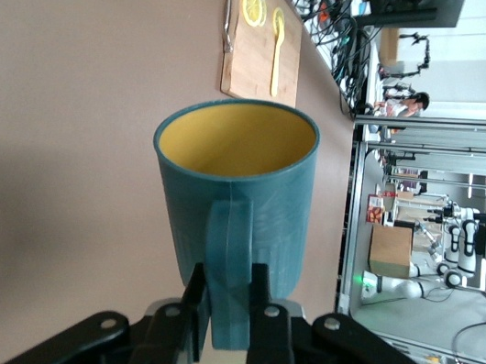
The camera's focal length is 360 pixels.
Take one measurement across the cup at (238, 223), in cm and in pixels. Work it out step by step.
True size ≈ 6.9 cm
Endpoints: (172, 237), (309, 209)
Size in pixels = sqrt((309 - 172)^2 + (237 - 209)^2) = 140 px
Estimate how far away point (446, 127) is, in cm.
160.9
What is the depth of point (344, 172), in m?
1.594
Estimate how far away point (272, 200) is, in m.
0.148
